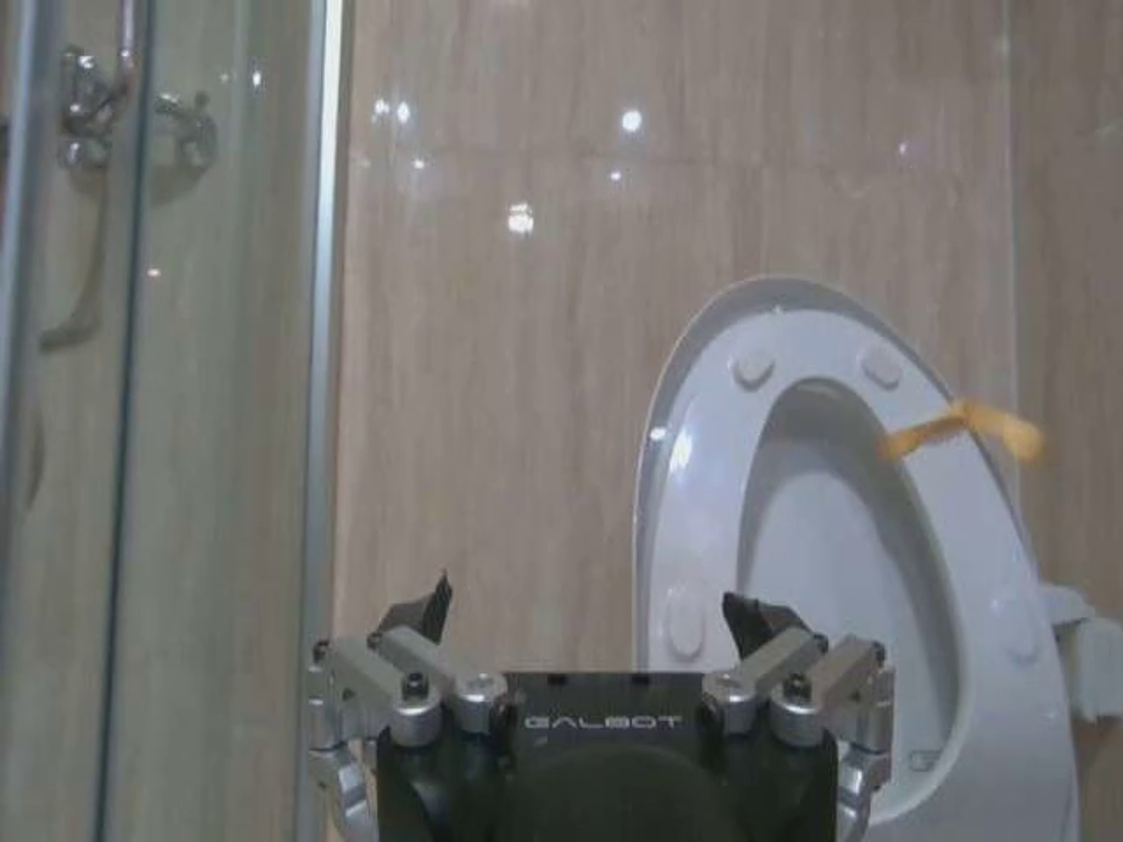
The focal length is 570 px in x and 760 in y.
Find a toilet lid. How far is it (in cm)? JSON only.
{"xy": [769, 500], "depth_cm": 57.9}
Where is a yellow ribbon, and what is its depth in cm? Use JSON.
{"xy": [985, 425], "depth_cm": 54.3}
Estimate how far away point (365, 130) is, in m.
0.86
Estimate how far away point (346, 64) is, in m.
0.85
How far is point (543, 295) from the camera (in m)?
0.86
